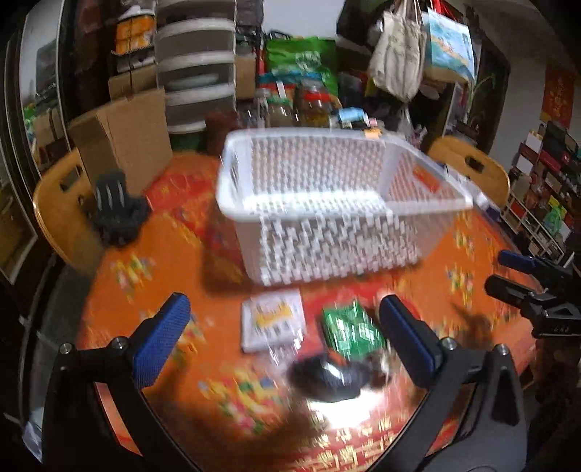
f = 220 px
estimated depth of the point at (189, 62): 406 millimetres
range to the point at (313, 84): 598 millimetres
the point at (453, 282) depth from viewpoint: 271 millimetres
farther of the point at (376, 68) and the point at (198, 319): The point at (376, 68)
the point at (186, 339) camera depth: 204 millimetres
